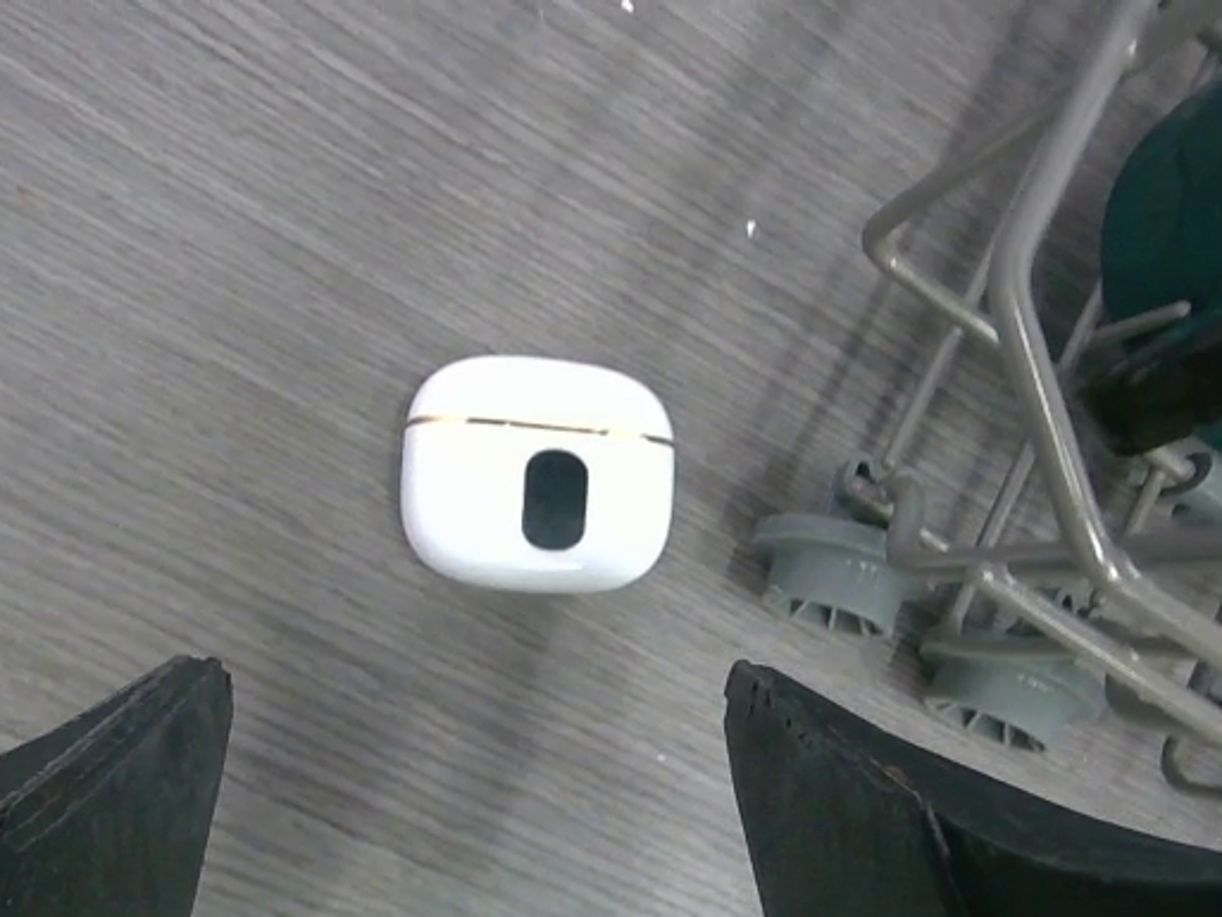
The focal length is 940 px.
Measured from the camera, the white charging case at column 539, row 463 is 0.17 meters away.
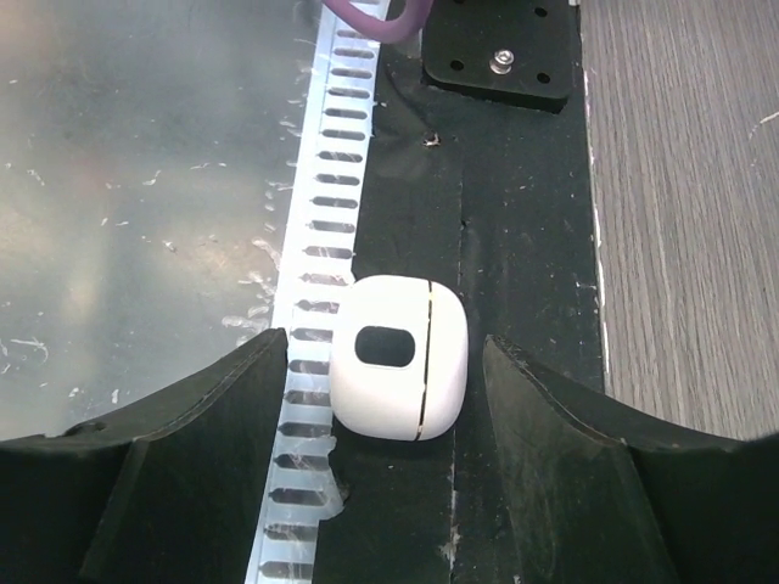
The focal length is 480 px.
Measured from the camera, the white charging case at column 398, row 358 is 0.15 meters away.
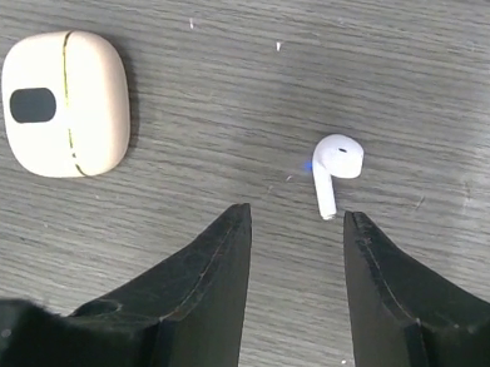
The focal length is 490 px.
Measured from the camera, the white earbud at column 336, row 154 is 0.17 meters away.
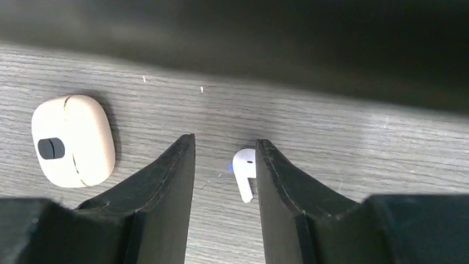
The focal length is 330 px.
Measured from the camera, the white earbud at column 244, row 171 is 0.17 meters away.
